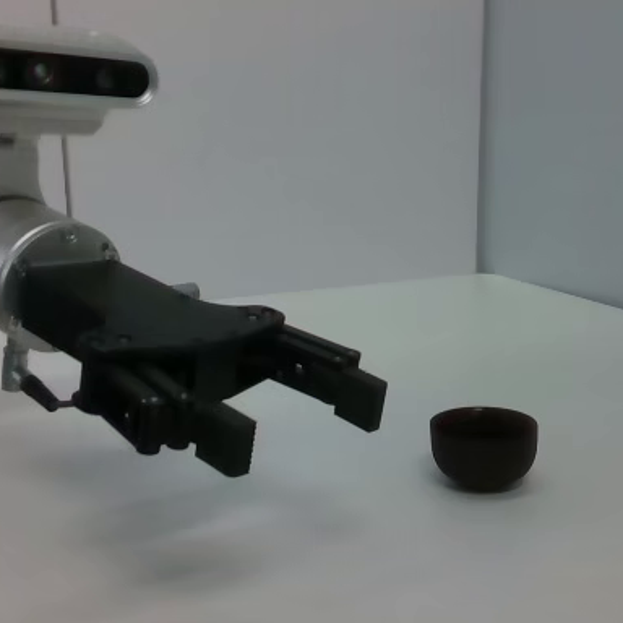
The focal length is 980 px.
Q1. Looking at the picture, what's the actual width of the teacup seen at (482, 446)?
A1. 4.8 cm

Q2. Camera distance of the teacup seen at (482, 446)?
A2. 44.6 cm

